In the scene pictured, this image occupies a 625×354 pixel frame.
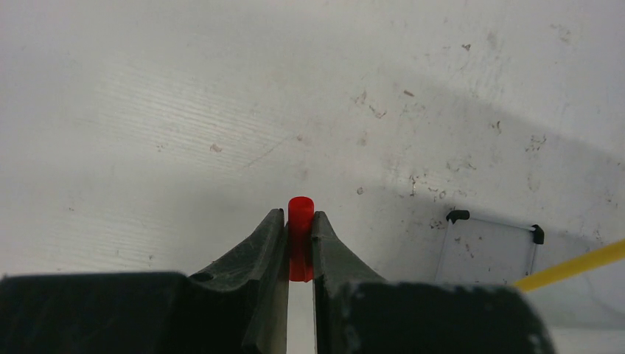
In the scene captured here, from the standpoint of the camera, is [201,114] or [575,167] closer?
[201,114]

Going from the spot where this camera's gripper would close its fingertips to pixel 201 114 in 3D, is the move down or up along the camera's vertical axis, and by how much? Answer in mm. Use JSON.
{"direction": "up", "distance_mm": 69}

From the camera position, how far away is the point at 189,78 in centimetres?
24.8

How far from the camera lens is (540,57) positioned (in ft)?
1.251

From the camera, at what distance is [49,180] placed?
218 mm

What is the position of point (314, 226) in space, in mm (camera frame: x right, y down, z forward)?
(1, 17, 119)

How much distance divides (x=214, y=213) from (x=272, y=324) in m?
0.183

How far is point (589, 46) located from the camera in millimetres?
411

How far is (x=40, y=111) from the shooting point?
0.215m

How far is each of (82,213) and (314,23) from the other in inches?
9.41

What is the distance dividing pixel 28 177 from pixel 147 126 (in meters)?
0.083

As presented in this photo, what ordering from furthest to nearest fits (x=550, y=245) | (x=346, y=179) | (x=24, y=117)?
(x=550, y=245)
(x=346, y=179)
(x=24, y=117)

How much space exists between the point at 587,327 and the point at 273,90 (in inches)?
20.73

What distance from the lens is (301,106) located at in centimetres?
28.1

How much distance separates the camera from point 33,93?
21.3cm

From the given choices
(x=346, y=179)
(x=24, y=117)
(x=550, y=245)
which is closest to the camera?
(x=24, y=117)

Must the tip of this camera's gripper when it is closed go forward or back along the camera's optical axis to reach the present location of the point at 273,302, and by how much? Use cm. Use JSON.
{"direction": "back", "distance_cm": 5.9}

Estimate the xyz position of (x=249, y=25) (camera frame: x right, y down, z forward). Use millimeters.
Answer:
(-51, -129, 262)

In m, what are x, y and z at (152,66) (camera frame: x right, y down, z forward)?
(-0.119, -0.087, 0.238)

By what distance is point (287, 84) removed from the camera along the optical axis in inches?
10.84

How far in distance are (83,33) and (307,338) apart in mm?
304

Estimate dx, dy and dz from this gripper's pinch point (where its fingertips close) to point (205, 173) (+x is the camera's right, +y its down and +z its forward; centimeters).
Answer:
(-7.9, -2.3, 10.5)

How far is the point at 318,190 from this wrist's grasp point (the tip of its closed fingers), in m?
0.141

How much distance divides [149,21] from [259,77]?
0.089m

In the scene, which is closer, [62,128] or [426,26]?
[62,128]

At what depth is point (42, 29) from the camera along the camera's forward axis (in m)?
0.214
